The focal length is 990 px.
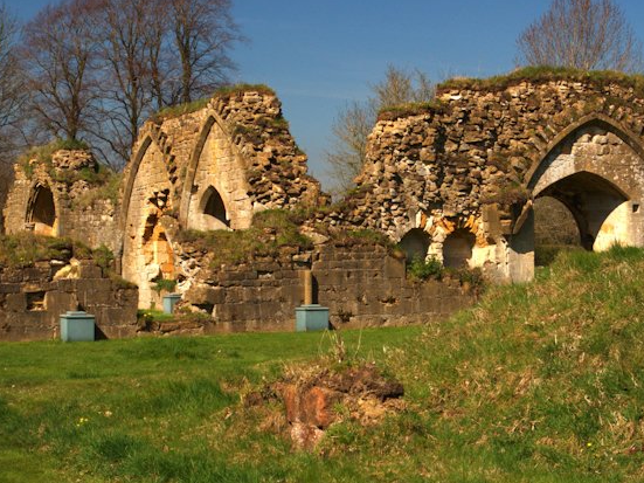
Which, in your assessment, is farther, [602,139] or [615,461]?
[602,139]

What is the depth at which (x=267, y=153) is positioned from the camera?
19608 mm

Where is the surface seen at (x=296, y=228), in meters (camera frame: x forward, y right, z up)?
(18.41, -0.47, 0.24)

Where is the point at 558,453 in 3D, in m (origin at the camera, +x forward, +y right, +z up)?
(6.33, 1.53, -1.37)

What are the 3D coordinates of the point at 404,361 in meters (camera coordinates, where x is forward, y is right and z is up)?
(8.55, 0.72, -1.05)

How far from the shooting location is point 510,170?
20.0 meters

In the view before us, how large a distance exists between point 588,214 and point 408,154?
5.45 meters

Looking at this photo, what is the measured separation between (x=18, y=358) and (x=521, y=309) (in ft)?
24.4

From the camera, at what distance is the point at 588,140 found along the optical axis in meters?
20.7

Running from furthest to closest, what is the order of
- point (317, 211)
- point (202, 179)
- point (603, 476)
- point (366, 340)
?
1. point (202, 179)
2. point (317, 211)
3. point (366, 340)
4. point (603, 476)

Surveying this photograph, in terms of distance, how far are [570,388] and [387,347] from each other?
279cm

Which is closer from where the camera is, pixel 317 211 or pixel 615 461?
pixel 615 461

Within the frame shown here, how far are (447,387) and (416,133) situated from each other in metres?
12.1

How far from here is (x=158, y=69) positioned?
4272 cm

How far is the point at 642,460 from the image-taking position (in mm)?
5964

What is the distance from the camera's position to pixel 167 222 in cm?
2119

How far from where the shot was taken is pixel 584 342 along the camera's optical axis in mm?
7426

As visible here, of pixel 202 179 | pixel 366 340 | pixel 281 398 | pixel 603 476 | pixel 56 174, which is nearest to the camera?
pixel 603 476

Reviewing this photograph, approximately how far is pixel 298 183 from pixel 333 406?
12523mm

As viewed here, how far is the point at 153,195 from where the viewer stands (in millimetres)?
25638

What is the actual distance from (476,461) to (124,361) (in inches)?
292

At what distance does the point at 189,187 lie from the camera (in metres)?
23.5

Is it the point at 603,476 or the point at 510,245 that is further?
the point at 510,245
